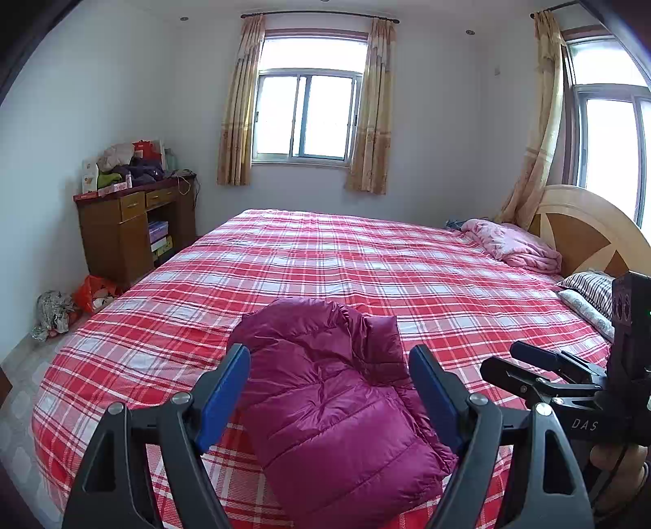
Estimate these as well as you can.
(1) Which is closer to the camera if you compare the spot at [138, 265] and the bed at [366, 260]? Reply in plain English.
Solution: I'd say the bed at [366, 260].
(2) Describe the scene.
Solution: A bedroom has a large bed with a checkered cover, and a puffy purple garment lies folded on it. A cluttered wooden desk stands against the left wall, and two windows have patterned curtains. Black gripper arms with blue pads reach in from the bottom of the view.
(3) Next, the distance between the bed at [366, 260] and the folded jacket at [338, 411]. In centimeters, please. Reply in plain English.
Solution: 67.7 centimeters or so.
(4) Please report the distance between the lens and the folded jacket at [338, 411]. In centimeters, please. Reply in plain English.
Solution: The folded jacket at [338, 411] sits about 22.8 centimeters away.
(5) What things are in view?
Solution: Bed, purple puffy jacket, pink cloth, pillows, desk, bags, curtains, windows, gripper arms.
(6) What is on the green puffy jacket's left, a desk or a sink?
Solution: A desk, but the puffy jacket is purple.
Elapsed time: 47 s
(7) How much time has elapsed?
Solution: 47 seconds have elapsed.
